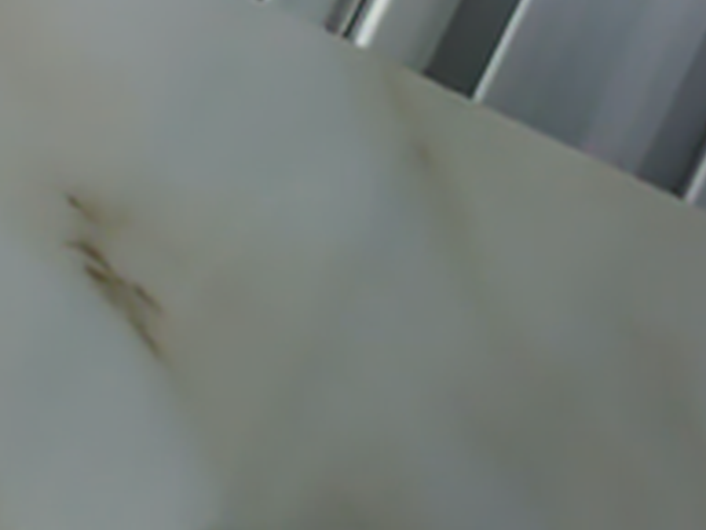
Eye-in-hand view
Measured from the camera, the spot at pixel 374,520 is 290 mm away.
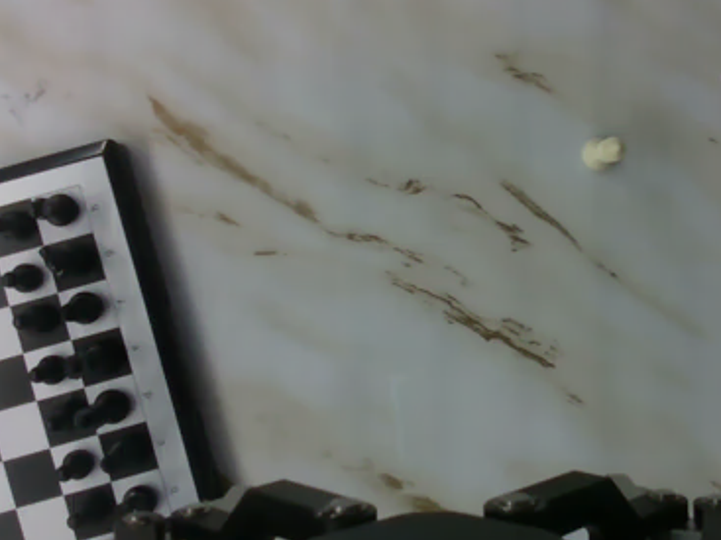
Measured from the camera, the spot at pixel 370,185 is 427 mm away.
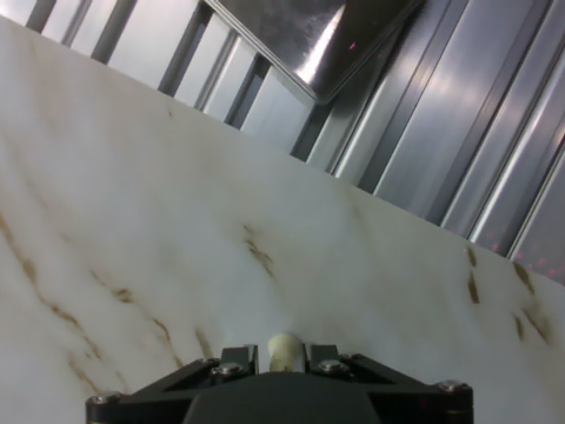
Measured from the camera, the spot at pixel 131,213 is 291 mm away.
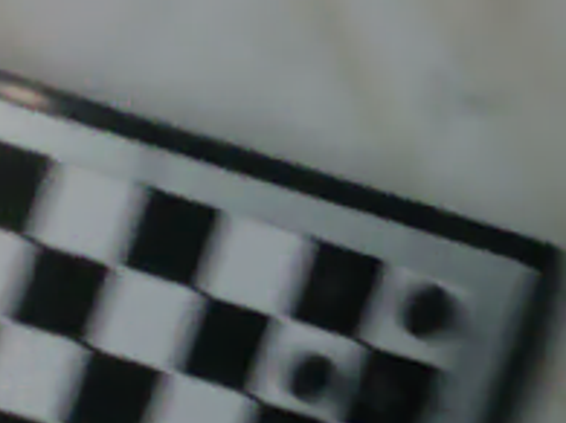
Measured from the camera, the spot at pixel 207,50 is 356 mm away.
